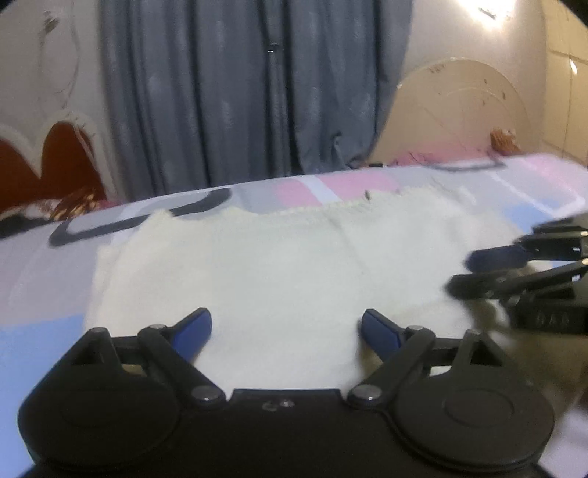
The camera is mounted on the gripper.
camera distance: pixel 426,177 less than pixel 172,189? True or false? -> True.
Let me know the depth of pixel 369,175. Report lengths in cm. -> 34.6
Taking pixel 189,341 as the closer one, how much farther is pixel 271,340, in cm? -> 3.4
I need the actual distance from pixel 369,175 to pixel 189,341, not the on-screen one. Report lengths in cm. -> 31.4
